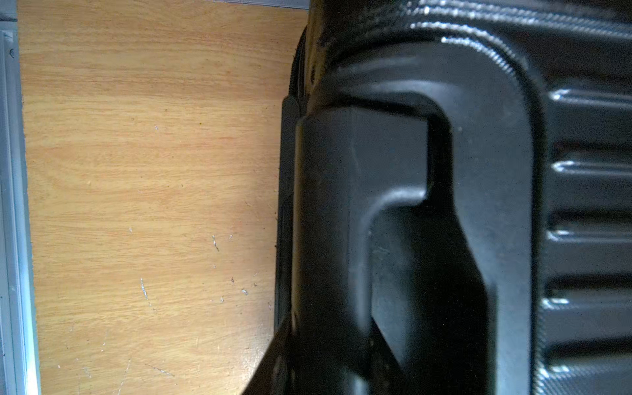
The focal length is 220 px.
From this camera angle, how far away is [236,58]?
0.25 meters

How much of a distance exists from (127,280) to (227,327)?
0.11 metres

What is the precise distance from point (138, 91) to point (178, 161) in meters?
0.08

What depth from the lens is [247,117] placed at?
25.4 cm

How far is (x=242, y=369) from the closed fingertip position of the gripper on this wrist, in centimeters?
22.3

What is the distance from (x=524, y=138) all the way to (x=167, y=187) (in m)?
0.28

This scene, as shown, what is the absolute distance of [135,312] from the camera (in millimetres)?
232

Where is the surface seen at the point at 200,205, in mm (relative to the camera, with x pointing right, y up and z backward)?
(-131, -9, -244)

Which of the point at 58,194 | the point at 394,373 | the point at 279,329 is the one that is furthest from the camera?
the point at 58,194

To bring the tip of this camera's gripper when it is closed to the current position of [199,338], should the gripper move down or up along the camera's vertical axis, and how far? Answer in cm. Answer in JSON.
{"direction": "down", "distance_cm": 9.5}

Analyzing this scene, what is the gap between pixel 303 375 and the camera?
0.228 feet

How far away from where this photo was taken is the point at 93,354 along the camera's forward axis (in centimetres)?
22.5

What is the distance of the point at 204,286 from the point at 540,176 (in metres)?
0.28

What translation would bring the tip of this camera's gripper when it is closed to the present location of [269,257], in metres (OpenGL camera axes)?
(-0.058, -0.015, -0.161)

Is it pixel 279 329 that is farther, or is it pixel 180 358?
pixel 180 358

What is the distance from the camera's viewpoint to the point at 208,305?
0.804 ft

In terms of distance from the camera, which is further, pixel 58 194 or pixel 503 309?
pixel 58 194

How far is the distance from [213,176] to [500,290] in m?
0.25

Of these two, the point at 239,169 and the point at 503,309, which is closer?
the point at 503,309

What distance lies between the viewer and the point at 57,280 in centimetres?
22.0

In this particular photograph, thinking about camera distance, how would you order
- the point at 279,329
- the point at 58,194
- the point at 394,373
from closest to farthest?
the point at 394,373, the point at 279,329, the point at 58,194

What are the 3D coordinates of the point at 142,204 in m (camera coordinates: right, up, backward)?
(-0.187, -0.008, -0.234)

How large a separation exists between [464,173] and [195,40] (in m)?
0.30

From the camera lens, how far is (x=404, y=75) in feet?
0.21

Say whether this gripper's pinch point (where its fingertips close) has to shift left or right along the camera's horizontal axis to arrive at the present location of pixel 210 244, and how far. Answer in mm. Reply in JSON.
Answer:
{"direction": "left", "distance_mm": 120}

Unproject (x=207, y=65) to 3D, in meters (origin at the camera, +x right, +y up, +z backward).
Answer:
(-0.125, 0.138, -0.247)

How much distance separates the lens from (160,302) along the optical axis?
236mm
